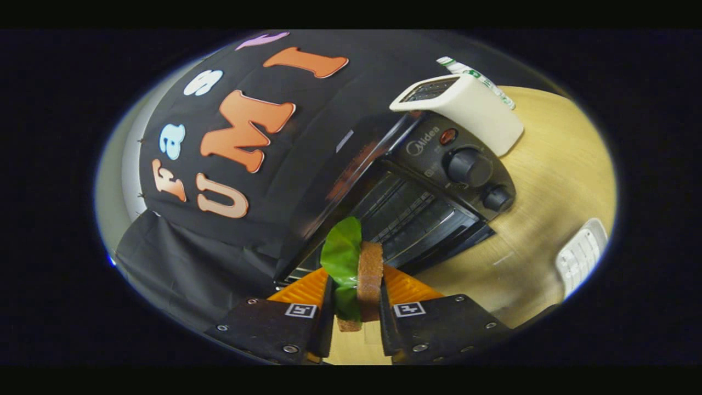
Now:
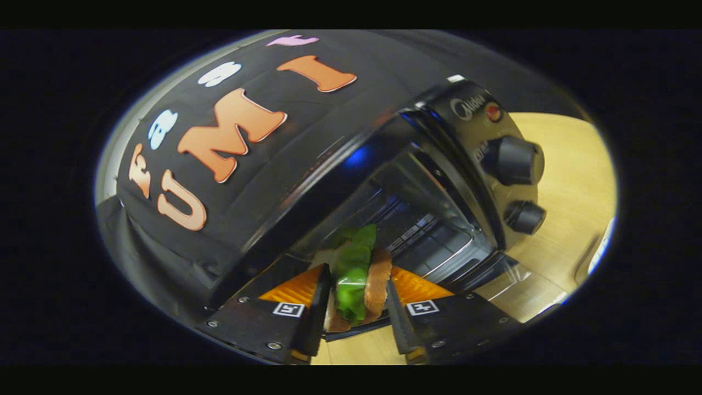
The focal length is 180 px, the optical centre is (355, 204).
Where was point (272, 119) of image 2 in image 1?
[283, 110]
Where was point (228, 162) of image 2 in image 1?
[256, 154]
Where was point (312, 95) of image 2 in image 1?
[312, 82]
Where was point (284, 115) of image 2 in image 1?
[292, 105]
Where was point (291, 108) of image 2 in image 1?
[296, 97]
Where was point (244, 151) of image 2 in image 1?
[267, 142]
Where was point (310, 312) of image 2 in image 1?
on the gripper
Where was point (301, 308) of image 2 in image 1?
on the gripper
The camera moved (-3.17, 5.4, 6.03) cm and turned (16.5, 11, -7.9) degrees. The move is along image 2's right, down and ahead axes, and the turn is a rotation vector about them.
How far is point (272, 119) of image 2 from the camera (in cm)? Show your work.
Same point in image 1: (283, 110)
Lens distortion: too large to triangulate
Depth by eye ~ 47.3 cm
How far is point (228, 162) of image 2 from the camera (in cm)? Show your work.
Same point in image 1: (256, 154)
Lens distortion: too large to triangulate
Depth by eye ~ 49.2 cm
